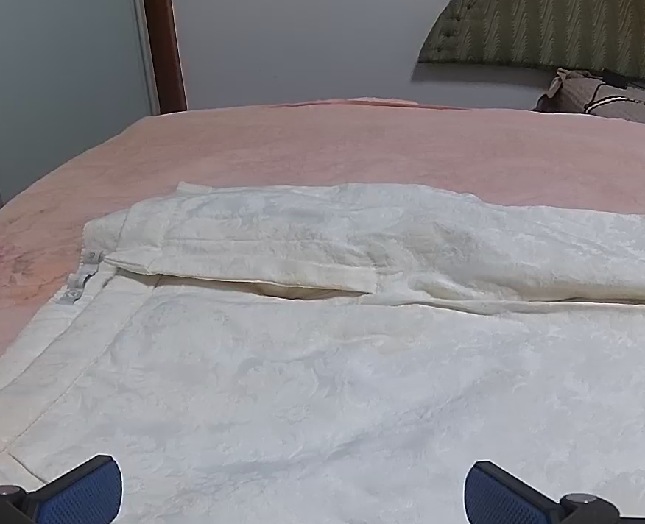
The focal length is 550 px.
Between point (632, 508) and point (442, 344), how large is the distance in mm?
132

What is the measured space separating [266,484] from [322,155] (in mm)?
460

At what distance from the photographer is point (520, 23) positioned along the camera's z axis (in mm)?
1388

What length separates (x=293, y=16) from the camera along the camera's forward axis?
159.2 cm

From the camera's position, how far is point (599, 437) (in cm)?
21.5

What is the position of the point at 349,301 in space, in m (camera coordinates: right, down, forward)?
(0.016, 0.023, 0.323)

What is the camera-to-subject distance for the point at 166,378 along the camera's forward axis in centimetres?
26.7

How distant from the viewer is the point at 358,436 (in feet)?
0.744

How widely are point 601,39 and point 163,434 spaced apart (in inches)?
62.47

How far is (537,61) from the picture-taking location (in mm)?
1420

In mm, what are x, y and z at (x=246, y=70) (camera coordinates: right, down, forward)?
(-240, -626, 1700)

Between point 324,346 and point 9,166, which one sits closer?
point 324,346

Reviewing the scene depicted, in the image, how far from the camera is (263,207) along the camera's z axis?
368mm

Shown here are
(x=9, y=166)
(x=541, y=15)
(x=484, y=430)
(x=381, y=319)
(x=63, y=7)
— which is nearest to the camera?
(x=484, y=430)

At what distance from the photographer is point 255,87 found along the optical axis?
1.721 m

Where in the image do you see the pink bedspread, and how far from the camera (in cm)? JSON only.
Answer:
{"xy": [344, 149], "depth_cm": 62.8}

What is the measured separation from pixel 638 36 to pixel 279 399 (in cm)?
158.4

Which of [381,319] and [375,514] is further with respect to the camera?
[381,319]
